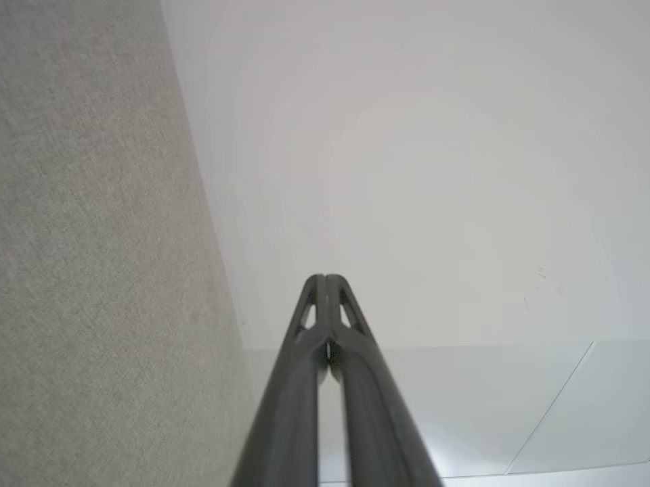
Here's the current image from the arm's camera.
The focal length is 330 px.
The point at (x=135, y=343): less than 50 cm from camera? True or false?
=> True
Between the point at (x=600, y=230) and the point at (x=33, y=375), which is nearer the lens?
=> The point at (x=33, y=375)
Which one is closer to the lens, the point at (x=57, y=237) or the point at (x=537, y=235), in this image?
=> The point at (x=57, y=237)
What's the distance from my viewpoint to the point at (x=30, y=454)?
=> About 14.6 cm
I'd like the distance from the camera to the point at (x=579, y=233).
=> About 57.2 cm
What is the Euclidean distance between the point at (x=135, y=343) and the point at (x=57, y=237)?
=> About 9.6 cm
